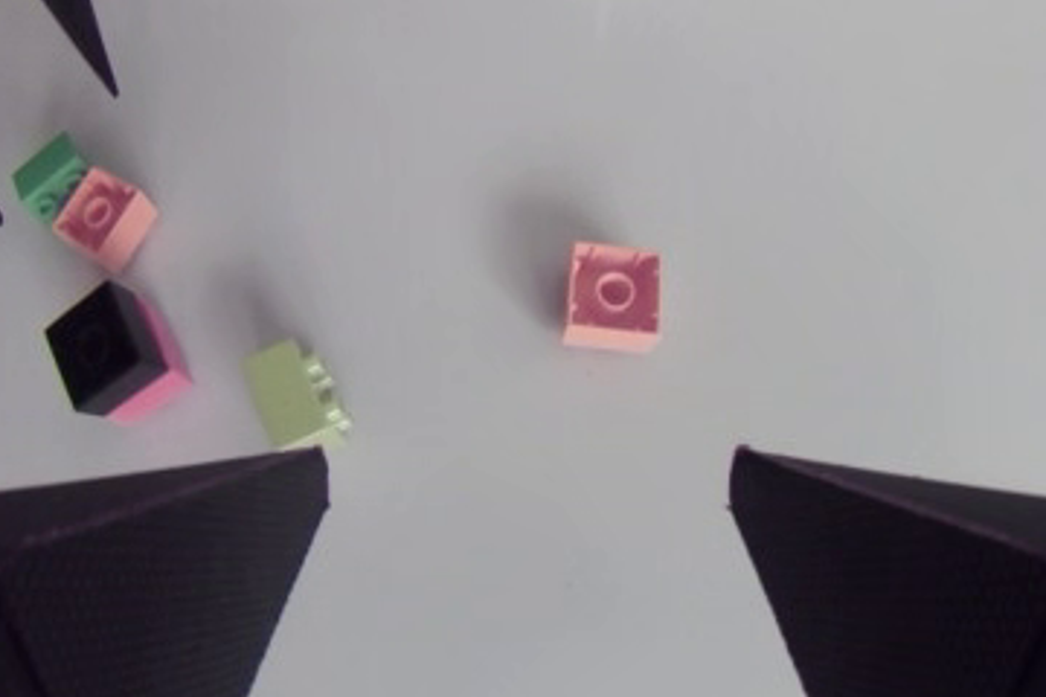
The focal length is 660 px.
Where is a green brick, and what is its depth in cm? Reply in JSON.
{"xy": [50, 172], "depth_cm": 21.2}
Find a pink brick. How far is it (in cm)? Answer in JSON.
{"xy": [611, 323], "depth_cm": 21.9}
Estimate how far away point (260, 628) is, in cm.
7.7
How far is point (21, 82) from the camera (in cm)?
26.4
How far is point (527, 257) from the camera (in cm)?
24.8
